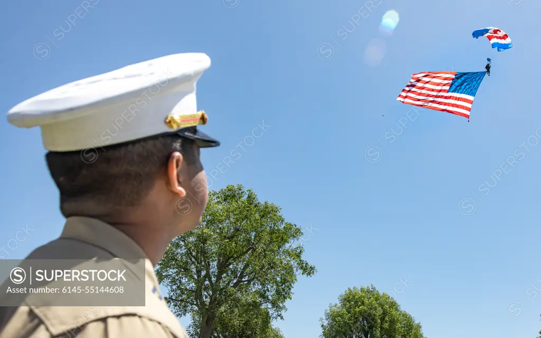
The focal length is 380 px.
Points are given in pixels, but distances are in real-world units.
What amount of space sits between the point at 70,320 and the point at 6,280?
64cm

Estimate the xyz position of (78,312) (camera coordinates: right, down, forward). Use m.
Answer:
(-0.68, 0.51, 1.34)

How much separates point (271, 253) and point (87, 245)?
20968mm

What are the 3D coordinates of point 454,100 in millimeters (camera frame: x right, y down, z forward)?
(7227, -2685, 14805)

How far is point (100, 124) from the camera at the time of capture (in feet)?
6.07

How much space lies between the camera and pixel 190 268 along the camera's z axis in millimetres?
20703

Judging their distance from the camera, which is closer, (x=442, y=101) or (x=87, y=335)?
(x=87, y=335)

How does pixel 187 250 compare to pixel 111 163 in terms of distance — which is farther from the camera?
pixel 187 250

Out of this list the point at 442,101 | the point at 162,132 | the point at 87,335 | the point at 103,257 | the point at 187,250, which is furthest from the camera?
the point at 187,250

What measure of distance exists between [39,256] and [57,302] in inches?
11.1

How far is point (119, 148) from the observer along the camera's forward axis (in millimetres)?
1780

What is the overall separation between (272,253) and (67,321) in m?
21.3

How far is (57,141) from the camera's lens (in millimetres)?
1876

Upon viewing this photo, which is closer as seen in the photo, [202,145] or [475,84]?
[202,145]

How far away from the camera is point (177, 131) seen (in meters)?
1.96

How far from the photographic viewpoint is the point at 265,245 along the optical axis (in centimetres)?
2225

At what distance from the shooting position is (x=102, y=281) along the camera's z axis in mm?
1467

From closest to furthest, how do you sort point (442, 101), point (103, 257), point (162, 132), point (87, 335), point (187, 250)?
point (87, 335)
point (103, 257)
point (162, 132)
point (442, 101)
point (187, 250)

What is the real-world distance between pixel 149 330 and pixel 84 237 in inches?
22.6

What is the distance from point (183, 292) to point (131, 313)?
67.3 ft

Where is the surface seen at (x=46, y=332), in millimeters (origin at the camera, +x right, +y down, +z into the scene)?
(-765, 558, 1287)

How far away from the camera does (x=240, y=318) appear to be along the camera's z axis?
69.7 feet

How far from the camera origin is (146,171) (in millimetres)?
1760
